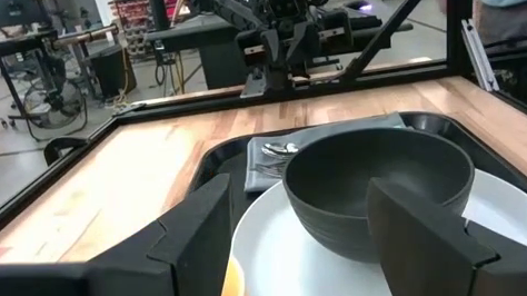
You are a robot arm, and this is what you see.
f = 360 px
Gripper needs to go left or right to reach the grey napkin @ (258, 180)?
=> left
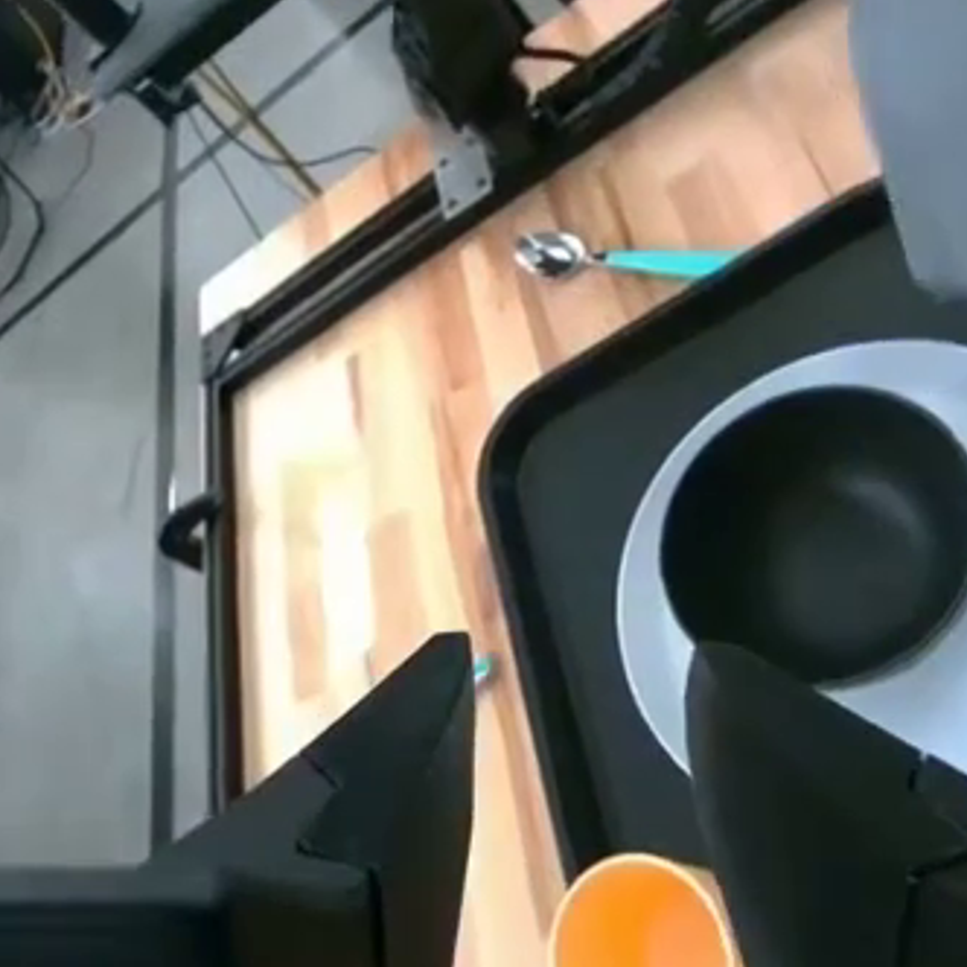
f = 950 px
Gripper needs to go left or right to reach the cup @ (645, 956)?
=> right
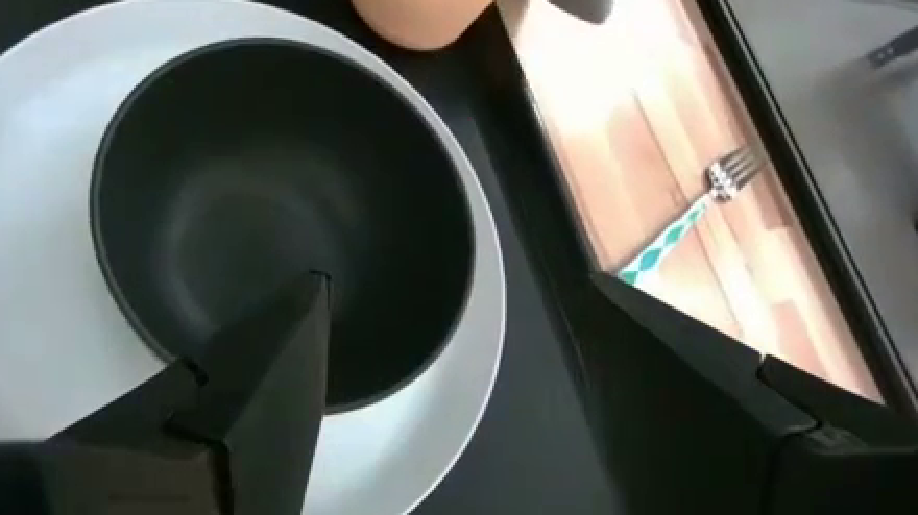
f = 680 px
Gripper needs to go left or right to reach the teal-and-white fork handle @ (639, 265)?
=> right
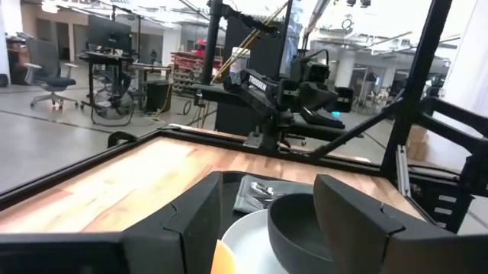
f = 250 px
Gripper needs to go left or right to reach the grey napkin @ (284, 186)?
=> right
